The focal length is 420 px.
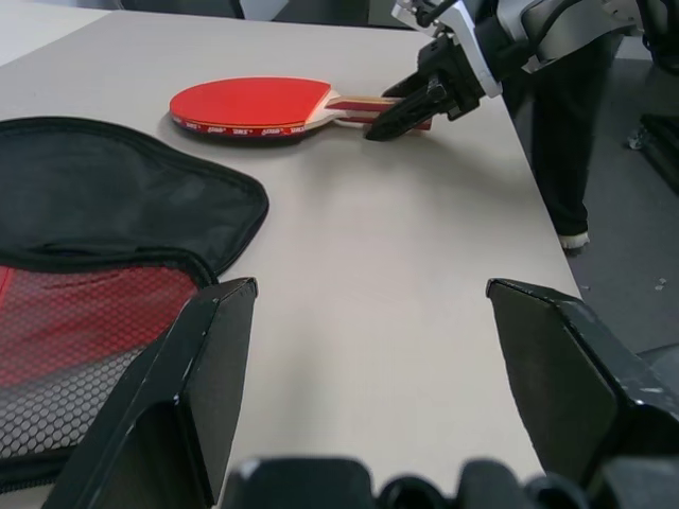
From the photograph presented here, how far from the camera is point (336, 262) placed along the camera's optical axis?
0.276 metres

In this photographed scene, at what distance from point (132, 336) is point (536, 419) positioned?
0.662 ft

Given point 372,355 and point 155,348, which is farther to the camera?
point 372,355

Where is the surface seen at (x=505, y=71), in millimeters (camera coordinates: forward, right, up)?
(318, 127, 141)

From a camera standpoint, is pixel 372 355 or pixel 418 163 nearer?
pixel 372 355

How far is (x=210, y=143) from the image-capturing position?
383 mm

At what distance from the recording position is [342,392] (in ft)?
0.683

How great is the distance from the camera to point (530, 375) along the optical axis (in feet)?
0.272

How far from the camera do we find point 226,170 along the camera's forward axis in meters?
0.335

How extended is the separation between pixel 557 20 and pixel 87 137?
390 millimetres

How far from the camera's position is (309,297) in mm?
253

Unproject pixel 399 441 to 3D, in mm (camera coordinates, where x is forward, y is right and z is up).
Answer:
(191, 27, -86)

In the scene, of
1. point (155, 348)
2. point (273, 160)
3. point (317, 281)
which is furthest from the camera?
point (273, 160)

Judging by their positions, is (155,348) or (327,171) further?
(327,171)

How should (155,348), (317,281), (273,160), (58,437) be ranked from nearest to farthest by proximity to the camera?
(155,348) → (58,437) → (317,281) → (273,160)

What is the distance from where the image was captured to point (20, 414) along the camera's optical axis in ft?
0.613

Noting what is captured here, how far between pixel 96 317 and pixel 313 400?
12.7cm

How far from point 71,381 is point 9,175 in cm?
21.3

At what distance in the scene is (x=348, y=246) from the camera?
0.943ft

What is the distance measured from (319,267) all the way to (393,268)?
4.7 centimetres

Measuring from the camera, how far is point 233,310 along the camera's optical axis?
8.5 centimetres

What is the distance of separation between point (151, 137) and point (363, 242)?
0.720 ft

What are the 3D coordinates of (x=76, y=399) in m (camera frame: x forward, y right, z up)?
(0.192, -0.122, -0.067)
